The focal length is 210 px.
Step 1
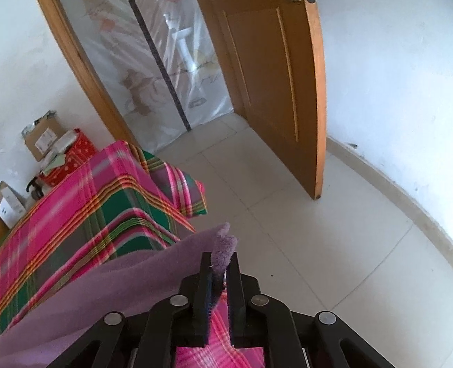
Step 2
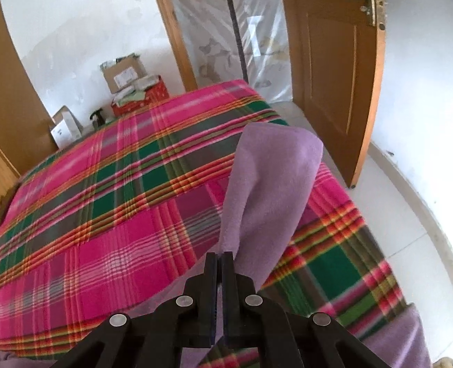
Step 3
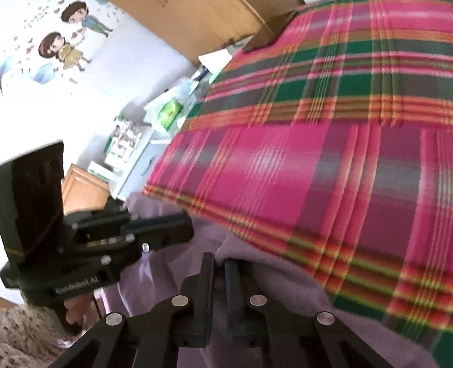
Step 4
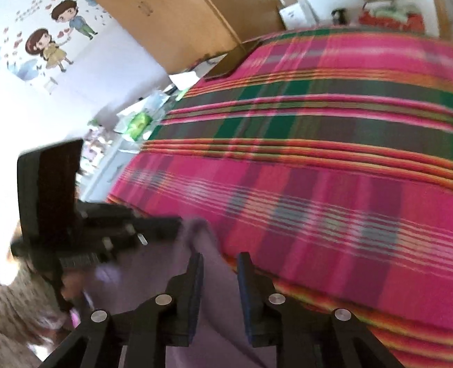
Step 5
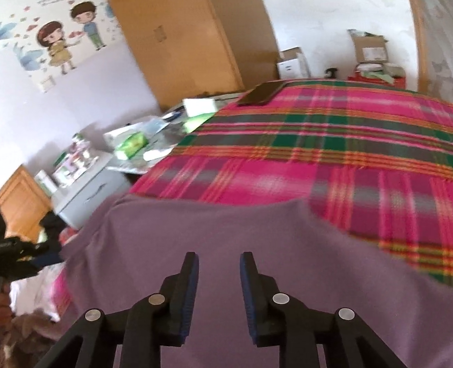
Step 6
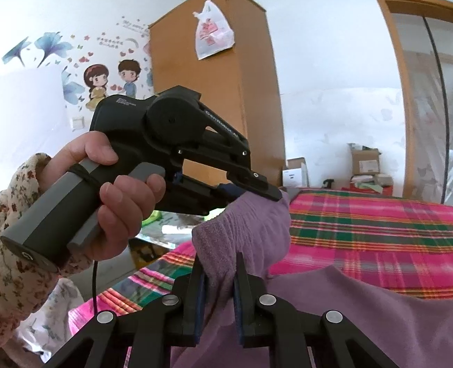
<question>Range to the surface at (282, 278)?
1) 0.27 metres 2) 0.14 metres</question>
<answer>1</answer>
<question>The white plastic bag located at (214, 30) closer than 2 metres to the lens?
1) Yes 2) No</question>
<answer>1</answer>
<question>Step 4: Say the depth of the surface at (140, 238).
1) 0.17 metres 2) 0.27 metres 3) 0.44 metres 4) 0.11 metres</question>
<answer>1</answer>
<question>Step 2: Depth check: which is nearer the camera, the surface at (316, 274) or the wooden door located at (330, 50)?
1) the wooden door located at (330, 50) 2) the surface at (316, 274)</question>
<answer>2</answer>
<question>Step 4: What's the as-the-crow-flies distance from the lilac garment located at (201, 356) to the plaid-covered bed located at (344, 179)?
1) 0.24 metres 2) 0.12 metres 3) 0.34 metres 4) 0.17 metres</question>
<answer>4</answer>
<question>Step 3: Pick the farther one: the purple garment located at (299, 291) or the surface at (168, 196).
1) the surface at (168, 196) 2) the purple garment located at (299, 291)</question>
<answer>1</answer>
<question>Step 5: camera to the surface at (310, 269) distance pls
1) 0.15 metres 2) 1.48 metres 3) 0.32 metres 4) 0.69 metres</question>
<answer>1</answer>
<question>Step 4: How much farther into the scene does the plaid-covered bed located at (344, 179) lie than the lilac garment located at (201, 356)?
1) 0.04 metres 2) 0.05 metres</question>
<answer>2</answer>
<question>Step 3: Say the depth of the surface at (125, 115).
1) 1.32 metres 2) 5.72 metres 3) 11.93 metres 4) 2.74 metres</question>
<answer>1</answer>
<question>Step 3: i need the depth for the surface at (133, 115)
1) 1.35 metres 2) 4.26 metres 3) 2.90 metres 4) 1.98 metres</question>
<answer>1</answer>
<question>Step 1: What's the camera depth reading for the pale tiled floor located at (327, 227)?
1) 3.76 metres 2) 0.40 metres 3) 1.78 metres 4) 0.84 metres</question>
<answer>4</answer>
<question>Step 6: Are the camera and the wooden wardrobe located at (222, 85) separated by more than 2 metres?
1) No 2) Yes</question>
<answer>1</answer>
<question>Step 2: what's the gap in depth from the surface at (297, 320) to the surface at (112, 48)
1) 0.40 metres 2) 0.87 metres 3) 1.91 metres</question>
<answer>2</answer>
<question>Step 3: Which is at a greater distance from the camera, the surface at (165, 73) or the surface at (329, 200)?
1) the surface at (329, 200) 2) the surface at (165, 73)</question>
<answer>2</answer>
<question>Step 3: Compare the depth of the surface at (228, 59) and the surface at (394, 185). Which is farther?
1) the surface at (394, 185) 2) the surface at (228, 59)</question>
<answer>2</answer>
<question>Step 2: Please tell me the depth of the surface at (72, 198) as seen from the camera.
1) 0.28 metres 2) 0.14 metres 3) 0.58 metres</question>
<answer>1</answer>
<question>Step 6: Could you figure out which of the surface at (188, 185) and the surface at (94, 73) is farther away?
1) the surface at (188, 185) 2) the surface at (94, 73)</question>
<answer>2</answer>
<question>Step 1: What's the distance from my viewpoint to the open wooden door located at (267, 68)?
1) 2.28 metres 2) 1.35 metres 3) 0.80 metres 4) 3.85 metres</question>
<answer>3</answer>
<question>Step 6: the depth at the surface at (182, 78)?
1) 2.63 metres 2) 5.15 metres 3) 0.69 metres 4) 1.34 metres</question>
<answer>4</answer>
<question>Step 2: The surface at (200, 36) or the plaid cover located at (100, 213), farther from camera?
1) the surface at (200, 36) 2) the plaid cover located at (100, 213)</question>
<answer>1</answer>
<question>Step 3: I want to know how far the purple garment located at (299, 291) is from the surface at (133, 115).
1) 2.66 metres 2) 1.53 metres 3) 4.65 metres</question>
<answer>2</answer>
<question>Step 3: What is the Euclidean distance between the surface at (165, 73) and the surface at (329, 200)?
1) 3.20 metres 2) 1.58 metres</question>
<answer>2</answer>
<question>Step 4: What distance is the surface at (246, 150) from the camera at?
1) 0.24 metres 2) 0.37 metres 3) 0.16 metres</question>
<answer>1</answer>
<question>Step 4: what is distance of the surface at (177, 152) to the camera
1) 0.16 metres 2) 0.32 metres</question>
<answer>2</answer>
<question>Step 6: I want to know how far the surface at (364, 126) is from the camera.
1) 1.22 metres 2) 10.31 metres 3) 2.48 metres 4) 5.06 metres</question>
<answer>1</answer>
